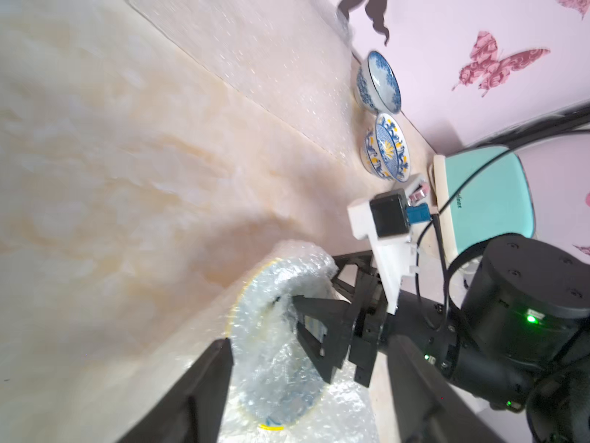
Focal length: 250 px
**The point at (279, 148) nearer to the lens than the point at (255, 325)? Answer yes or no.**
No

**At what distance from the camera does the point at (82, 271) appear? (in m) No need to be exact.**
About 0.18 m

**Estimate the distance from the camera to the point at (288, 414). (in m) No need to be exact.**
About 0.19 m

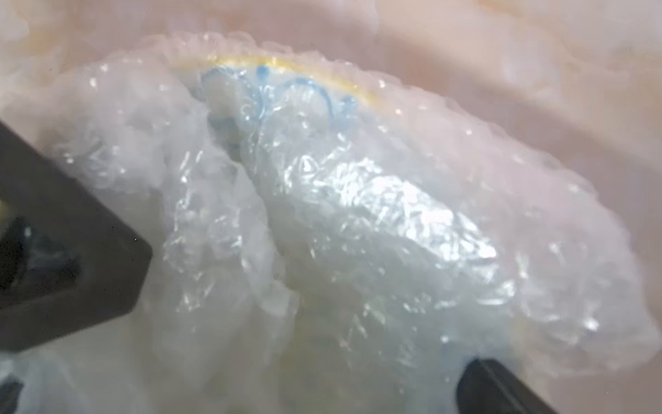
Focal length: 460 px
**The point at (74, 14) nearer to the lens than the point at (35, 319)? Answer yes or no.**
No

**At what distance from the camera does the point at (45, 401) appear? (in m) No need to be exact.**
About 0.09 m

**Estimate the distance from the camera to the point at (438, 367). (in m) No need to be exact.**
About 0.11 m

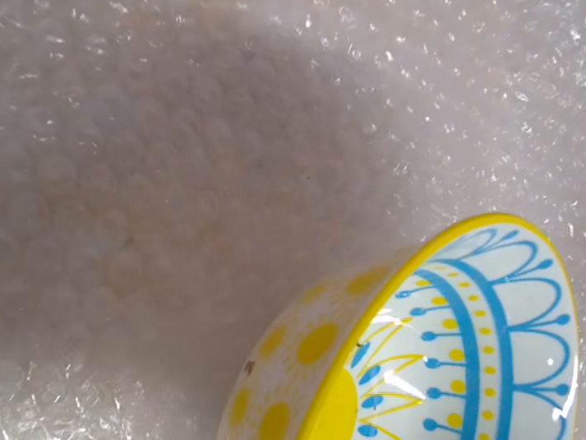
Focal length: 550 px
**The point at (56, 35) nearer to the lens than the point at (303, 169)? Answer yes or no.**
Yes

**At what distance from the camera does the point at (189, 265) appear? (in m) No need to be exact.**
About 0.15 m

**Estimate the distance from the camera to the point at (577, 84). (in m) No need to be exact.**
About 0.25 m

